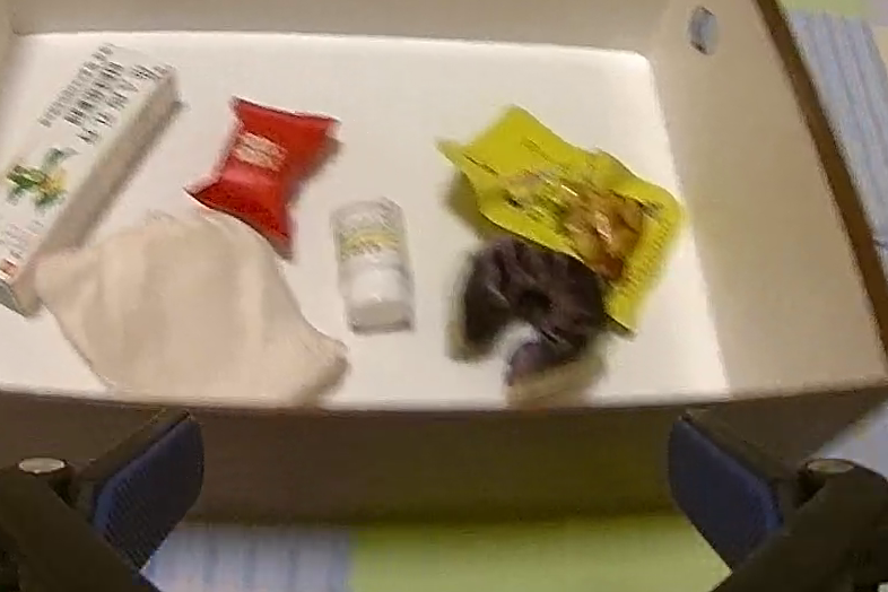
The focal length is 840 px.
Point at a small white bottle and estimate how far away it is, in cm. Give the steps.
Pixel: (374, 264)
Endpoints: (366, 200), (380, 333)
Size in pixels = sqrt((380 - 366)^2 + (333 - 200)^2) = 134 px
Physical size: about 5.2 cm
Distance from the camera = focal length * physical size / size in pixels = 840 * 5.2 / 134 = 32.6 cm
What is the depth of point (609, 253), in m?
0.347
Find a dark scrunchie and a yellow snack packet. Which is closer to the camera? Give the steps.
Dark scrunchie: pixel (532, 310), depth: about 30.9 cm
Yellow snack packet: pixel (560, 202), depth: about 35.2 cm
Comparison: 30.9 < 35.2
Answer: dark scrunchie
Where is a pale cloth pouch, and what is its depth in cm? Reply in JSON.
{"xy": [199, 304], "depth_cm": 27.6}
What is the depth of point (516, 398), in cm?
30.1
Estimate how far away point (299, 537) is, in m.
0.277
